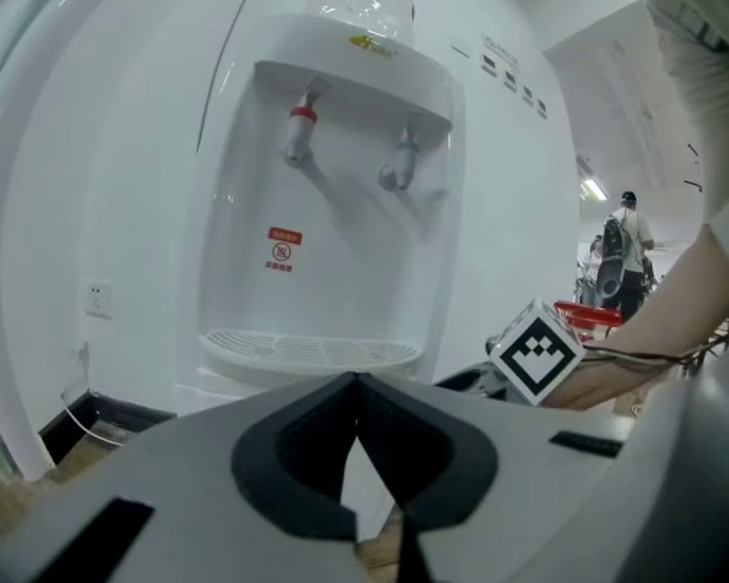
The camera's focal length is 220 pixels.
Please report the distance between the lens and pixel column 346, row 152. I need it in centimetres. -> 22.0
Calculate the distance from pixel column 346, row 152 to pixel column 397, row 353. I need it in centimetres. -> 23.8
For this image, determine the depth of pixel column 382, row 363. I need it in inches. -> 8.4
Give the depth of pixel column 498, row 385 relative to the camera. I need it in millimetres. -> 199
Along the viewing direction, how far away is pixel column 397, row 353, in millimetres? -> 246
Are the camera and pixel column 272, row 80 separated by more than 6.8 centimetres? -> yes
